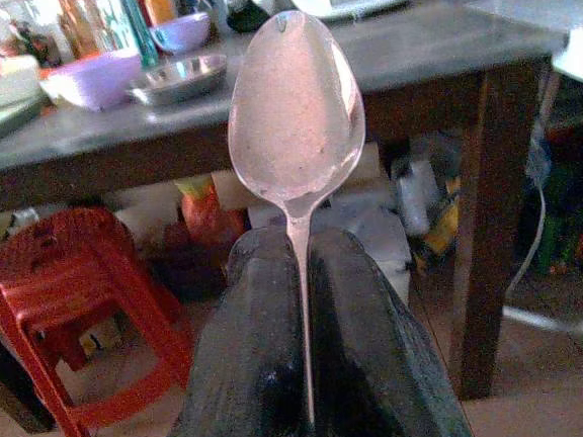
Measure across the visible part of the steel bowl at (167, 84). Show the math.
Physical size ≈ 13.4 cm
Opposite edges: (132, 95), (226, 67)
Size in pixels = √((226 − 132)² + (95 − 67)²) = 98 px
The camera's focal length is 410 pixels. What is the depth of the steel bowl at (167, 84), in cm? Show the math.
Distance = focal length × physical size ÷ size in pixels = 410 × 13.4 ÷ 98 = 56.1 cm
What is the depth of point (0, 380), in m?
0.935
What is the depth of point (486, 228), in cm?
58.5
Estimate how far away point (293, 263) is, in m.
0.085
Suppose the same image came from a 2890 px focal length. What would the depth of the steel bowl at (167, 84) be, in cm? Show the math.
Distance = focal length × physical size ÷ size in pixels = 2890 × 13.4 ÷ 98 = 395.2 cm
